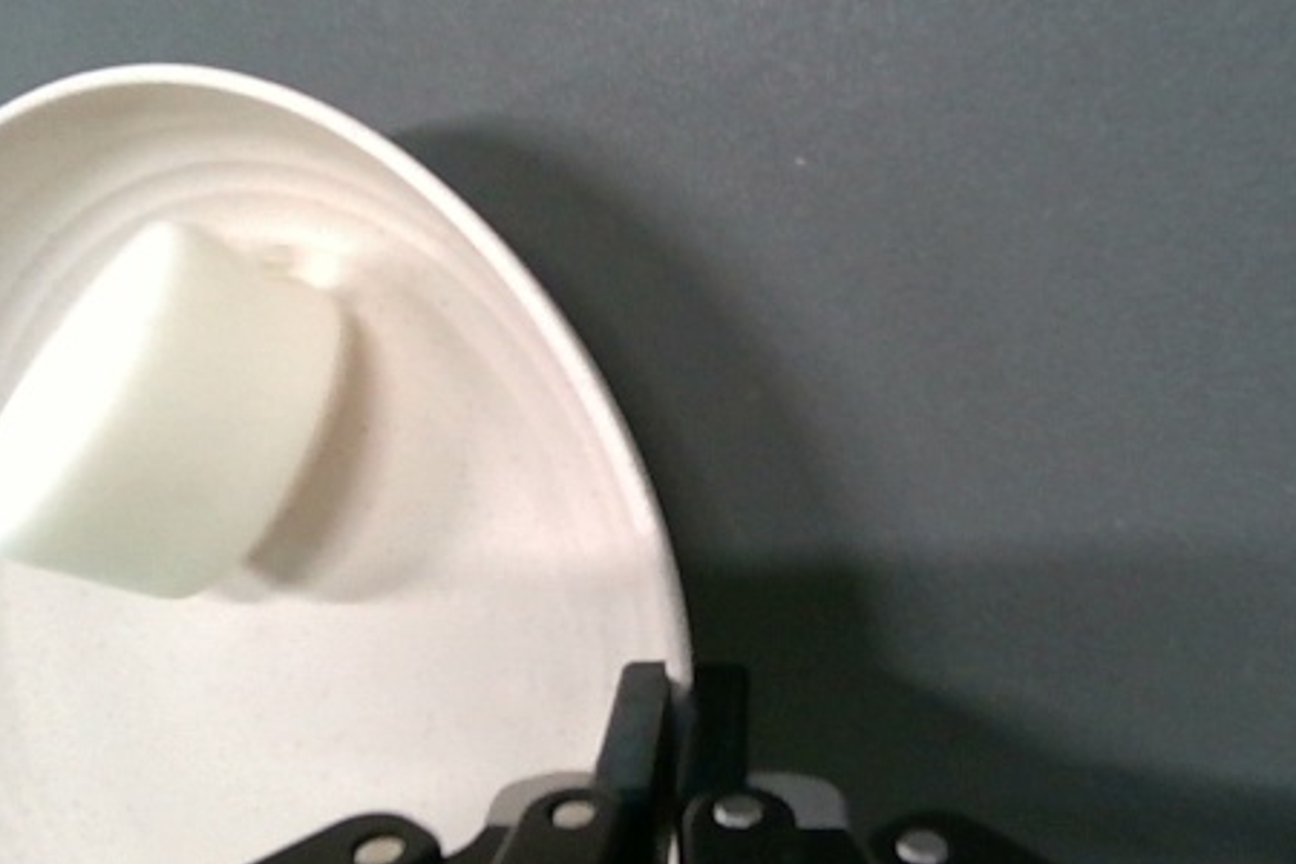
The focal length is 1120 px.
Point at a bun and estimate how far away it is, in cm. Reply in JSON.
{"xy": [168, 413], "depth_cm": 16.2}
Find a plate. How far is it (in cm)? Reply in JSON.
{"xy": [64, 810], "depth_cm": 21.1}
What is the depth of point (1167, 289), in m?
0.14
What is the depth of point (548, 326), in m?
0.15
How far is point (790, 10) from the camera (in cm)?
16.5
